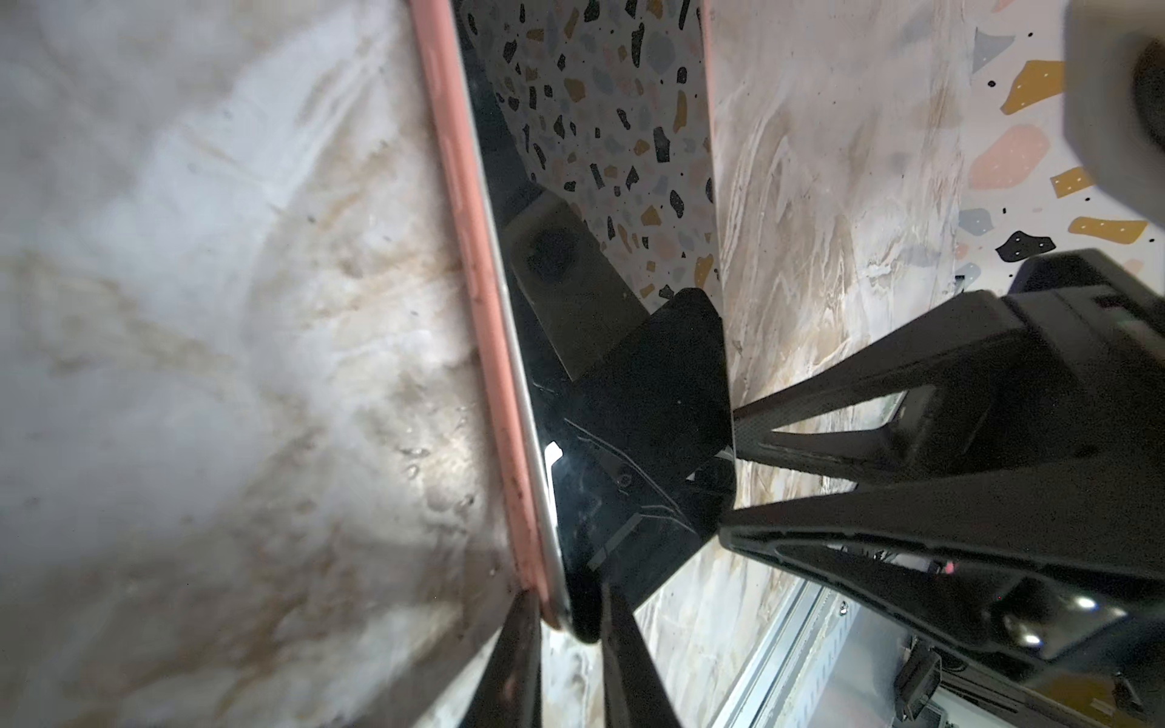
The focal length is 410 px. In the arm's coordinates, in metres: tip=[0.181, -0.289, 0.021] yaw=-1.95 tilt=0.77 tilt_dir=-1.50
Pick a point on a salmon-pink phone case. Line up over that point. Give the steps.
Salmon-pink phone case: pixel (531, 519)
Going straight down, the gripper lands at: (558, 610)
Error right in the image ≈ -0.004 m
Error up in the image ≈ 0.022 m
Image right, in the arm's axes = (cos(yaw), sin(yaw)) = (cos(-1.95), sin(-1.95)) = (-0.370, -0.929)
Image up, in the arm's axes = (-sin(yaw), cos(yaw)) = (0.929, -0.370)
Move = error right × image right + error up × image up = -0.004 × (-0.370, -0.929) + 0.022 × (0.929, -0.370) = (0.022, -0.004) m
Goal = tip + move = (0.181, -0.289) + (0.022, -0.004) = (0.203, -0.293) m
Distance to move = √(0.022² + (-0.004)²) = 0.022 m
Already lined up (within 0.02 m)? 0.022 ≥ 0.02, so no
